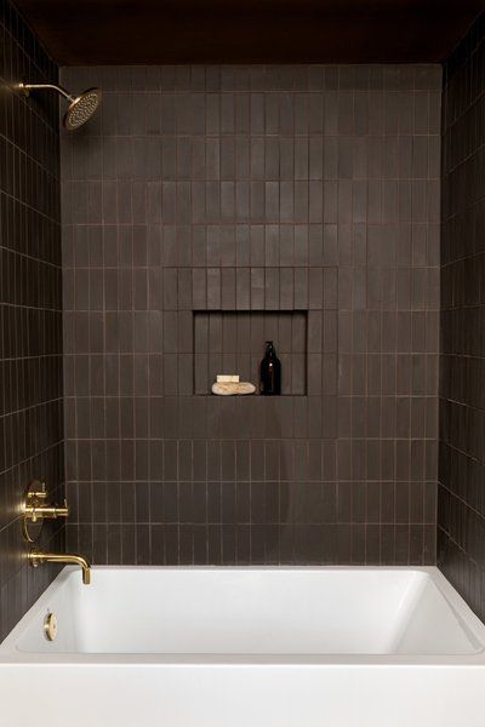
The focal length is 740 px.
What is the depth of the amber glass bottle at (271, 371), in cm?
261.5
